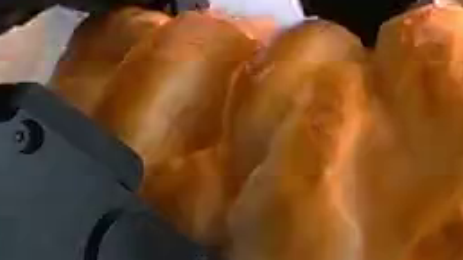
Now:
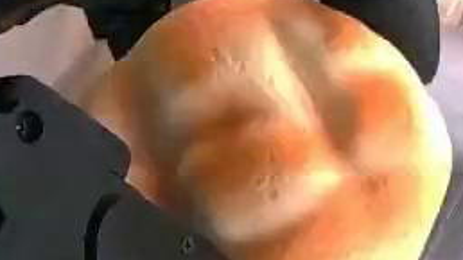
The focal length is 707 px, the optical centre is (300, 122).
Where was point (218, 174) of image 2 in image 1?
moved
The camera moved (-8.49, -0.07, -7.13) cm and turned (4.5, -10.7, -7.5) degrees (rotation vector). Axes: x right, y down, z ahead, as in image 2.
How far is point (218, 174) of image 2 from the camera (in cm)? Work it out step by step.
Match in image 1: it moved, so can't triangulate
Depth by eye ≈ 10.8 cm
